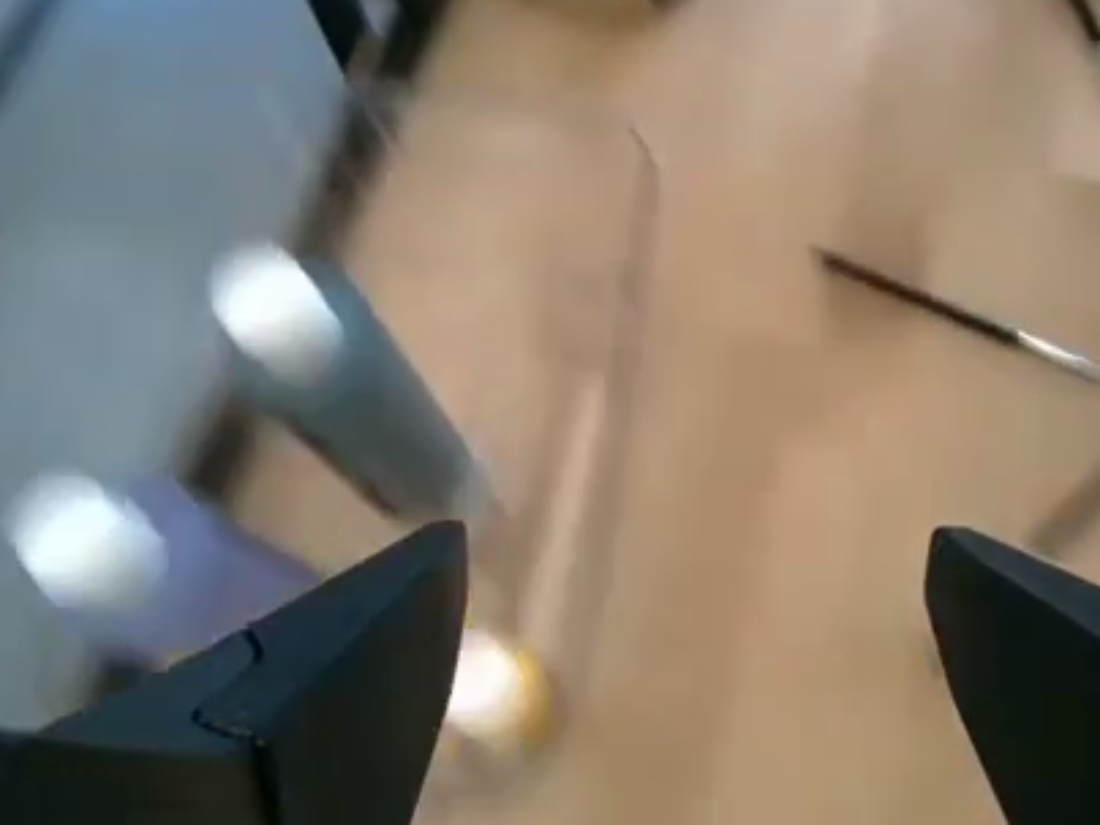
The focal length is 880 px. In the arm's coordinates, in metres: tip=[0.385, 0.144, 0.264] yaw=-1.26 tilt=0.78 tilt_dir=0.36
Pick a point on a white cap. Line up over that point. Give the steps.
White cap: at (88, 540)
Spot straight below the gripper: (673, 734)
Offset right in the image ~ -0.150 m
Offset up in the image ~ 0.036 m
Image right, in the arm's axes = (cos(yaw), sin(yaw)) = (cos(-1.26), sin(-1.26)) = (0.306, -0.952)
Image up, in the arm's axes = (-sin(yaw), cos(yaw)) = (0.952, 0.306)
Move = offset right * image right + offset up * image up = -0.150 * (0.306, -0.952) + 0.036 * (0.952, 0.306) = (-0.012, 0.154) m
Target = tip + move = (0.385, 0.144) + (-0.012, 0.154) = (0.373, 0.298) m
Length of the move = sqrt((-0.012)**2 + 0.154**2) = 0.154 m
Lined up before moving (within 0.02 m)? 0.154 >= 0.02, so no
